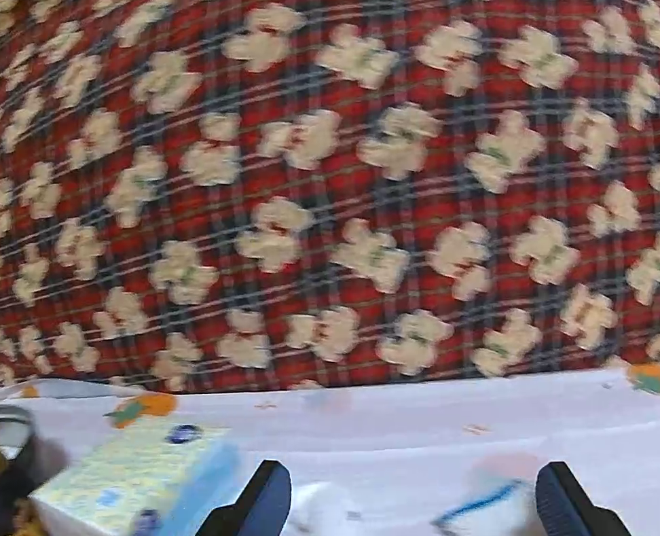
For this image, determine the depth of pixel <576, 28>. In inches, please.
13
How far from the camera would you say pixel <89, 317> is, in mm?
458
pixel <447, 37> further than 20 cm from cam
Yep
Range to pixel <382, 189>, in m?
0.40
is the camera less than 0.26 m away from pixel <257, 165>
Nope
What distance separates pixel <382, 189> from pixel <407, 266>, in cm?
8
